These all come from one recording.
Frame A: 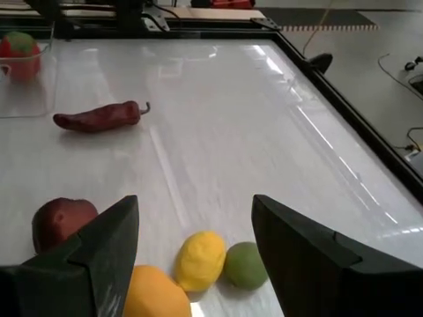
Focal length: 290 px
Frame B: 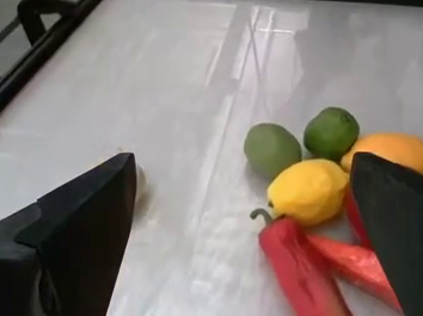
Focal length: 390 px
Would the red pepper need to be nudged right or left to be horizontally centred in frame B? left
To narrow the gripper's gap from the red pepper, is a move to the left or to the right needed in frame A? left
